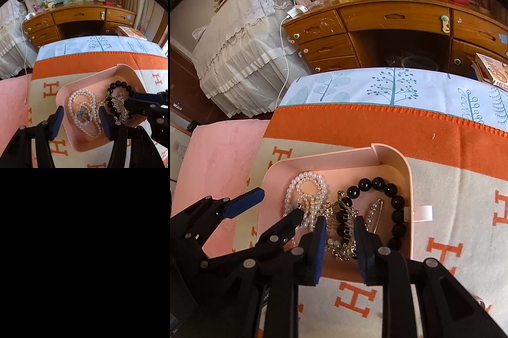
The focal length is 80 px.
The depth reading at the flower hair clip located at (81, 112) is 152 mm.
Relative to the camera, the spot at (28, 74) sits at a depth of 404 mm.
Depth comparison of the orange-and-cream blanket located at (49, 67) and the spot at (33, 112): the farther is the orange-and-cream blanket located at (49, 67).
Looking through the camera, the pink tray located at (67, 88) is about 156 mm away.
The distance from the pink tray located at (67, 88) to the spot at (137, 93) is 130 mm.
